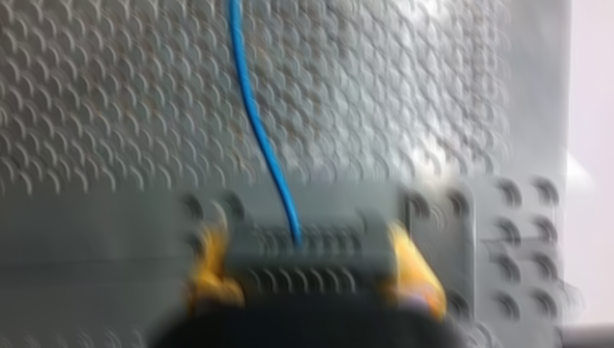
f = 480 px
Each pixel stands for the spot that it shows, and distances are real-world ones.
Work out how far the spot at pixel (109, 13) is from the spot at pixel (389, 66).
It's about 20.4 cm.

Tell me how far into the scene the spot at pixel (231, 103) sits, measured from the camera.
It's roughly 35.9 cm from the lens.

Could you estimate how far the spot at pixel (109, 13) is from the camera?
34.1 cm.

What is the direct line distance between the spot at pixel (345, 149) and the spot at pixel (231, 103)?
Close to 9.2 cm.

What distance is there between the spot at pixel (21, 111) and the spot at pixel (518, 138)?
The distance is about 36.7 cm.

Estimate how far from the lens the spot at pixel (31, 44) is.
Around 34.0 cm.

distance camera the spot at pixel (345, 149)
Estimated at 36.5 cm.

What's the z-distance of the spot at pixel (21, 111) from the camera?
I'd estimate 34.4 cm.

